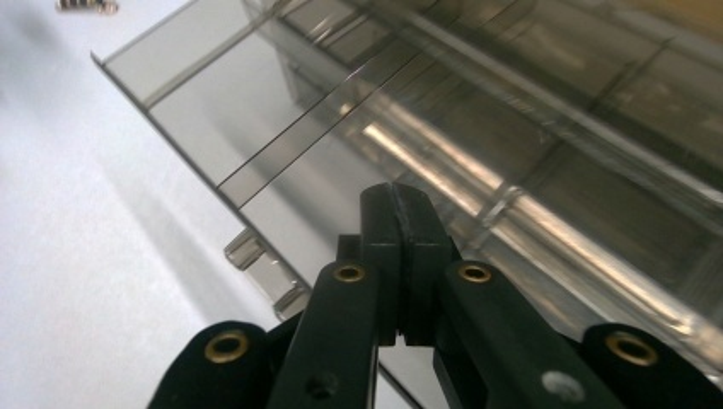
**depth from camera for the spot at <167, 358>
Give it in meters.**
In this image, the depth of the spot at <167, 358> is roughly 0.181m.

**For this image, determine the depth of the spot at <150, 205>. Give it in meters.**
The spot at <150, 205> sits 0.221m from the camera.

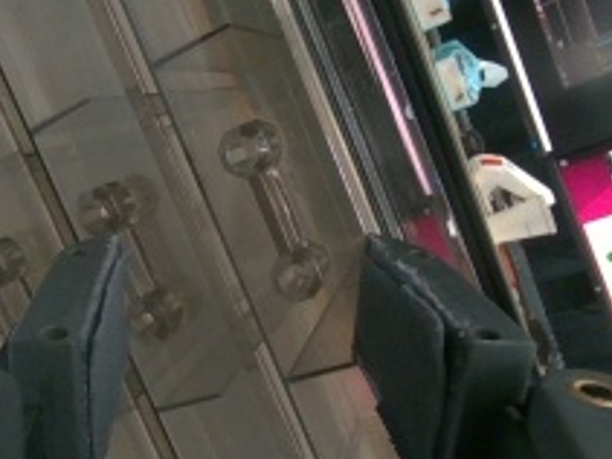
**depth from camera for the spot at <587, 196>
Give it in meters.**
In this image, the depth of the spot at <587, 196> is roughly 1.583m.

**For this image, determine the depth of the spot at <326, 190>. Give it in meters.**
The spot at <326, 190> sits 0.109m from the camera.

